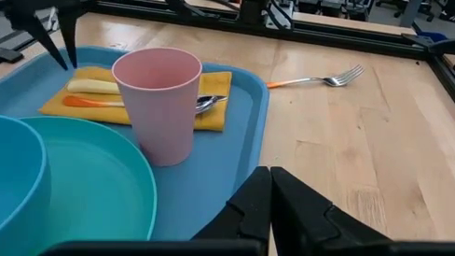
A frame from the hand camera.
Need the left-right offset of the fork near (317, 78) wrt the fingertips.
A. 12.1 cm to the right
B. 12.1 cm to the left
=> A
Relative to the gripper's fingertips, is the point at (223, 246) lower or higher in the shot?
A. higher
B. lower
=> B
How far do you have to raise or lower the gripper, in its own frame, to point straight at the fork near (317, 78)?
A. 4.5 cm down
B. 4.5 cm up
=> A
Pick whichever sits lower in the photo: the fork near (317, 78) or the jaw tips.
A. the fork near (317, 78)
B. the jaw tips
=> B
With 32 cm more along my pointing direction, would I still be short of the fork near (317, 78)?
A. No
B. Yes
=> B
